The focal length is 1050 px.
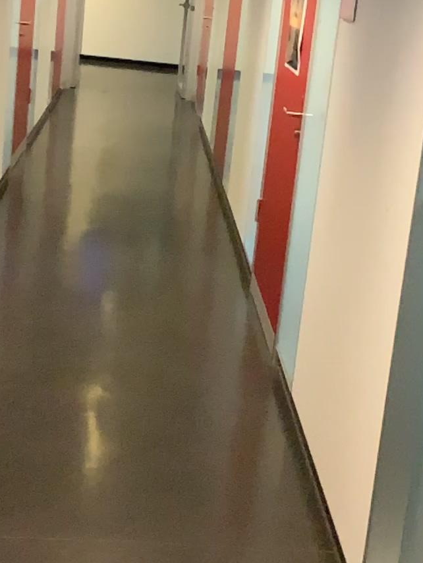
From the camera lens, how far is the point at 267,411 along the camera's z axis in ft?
13.1

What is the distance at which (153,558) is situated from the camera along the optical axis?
2.98 m

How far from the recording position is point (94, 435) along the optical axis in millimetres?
3653

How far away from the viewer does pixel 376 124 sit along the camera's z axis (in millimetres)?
3162

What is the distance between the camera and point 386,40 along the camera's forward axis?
3.03 metres

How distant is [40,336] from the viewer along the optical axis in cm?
446

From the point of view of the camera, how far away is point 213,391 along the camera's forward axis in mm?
4110

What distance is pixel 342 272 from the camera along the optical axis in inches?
130

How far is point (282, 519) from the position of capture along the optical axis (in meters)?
3.25
